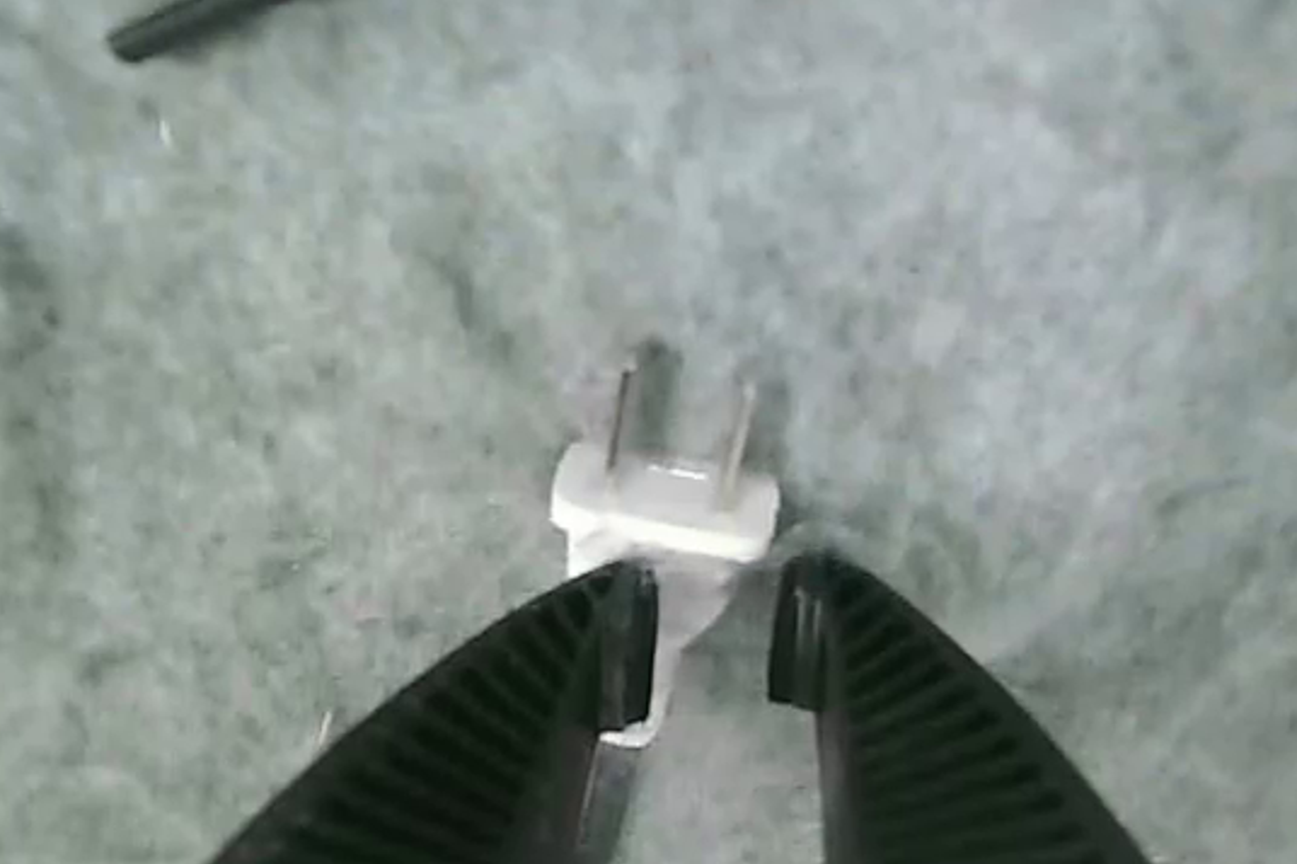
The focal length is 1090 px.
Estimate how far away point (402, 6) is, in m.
0.102
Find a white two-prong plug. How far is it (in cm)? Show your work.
Position in the image: (686, 516)
Edge pixels: (555, 487), (731, 594)
Size in the image = √((731 − 555)² + (594 − 487)²) = 206 px
True size ≈ 2.3 cm
Depth = focal length × true size / size in the image = 1090 × 2.3 / 206 = 12.2 cm
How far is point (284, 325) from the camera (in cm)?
11.7
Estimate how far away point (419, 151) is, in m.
0.108
